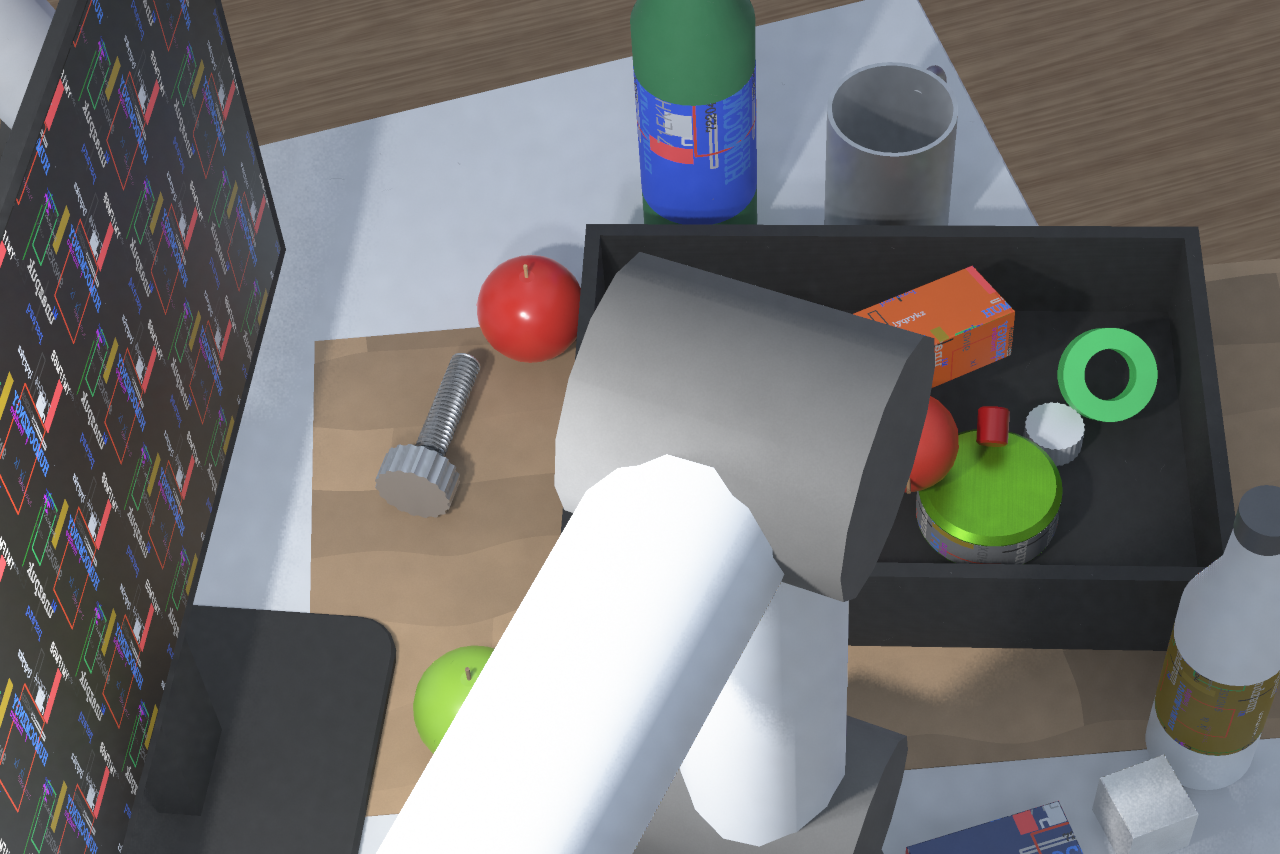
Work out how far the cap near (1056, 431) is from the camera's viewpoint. approximately 1.40 metres
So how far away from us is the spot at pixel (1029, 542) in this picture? approximately 1.34 metres
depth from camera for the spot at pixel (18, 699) approximately 0.97 metres
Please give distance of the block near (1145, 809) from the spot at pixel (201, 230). approximately 0.58 metres
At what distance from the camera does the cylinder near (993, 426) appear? approximately 1.35 metres
